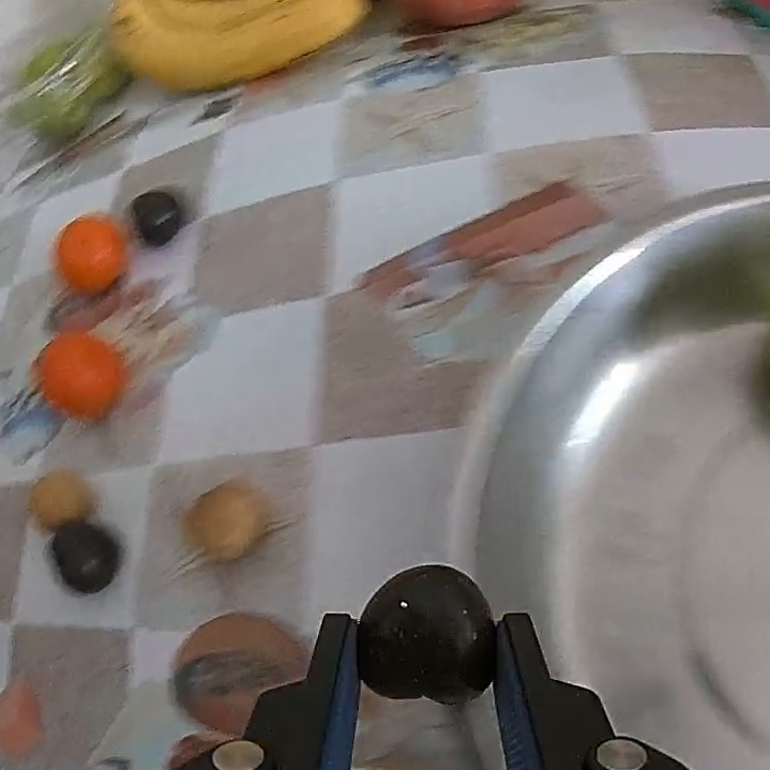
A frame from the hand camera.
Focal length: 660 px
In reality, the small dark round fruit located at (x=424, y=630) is 2.4 cm wide.
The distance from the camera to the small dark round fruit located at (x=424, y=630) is 11.0 cm.
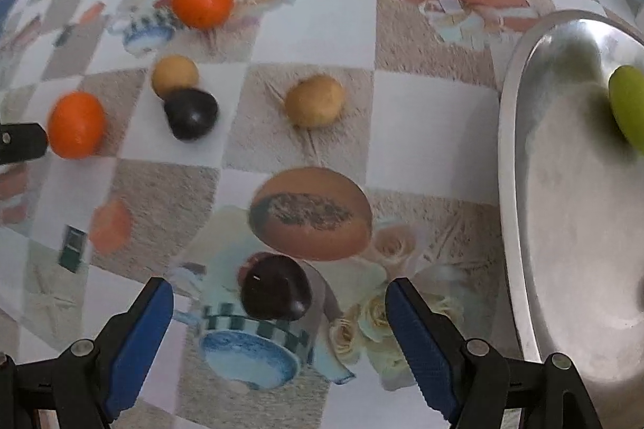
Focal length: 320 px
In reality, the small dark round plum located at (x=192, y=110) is 2.5 cm wide.
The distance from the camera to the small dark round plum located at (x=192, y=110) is 14.3 cm.
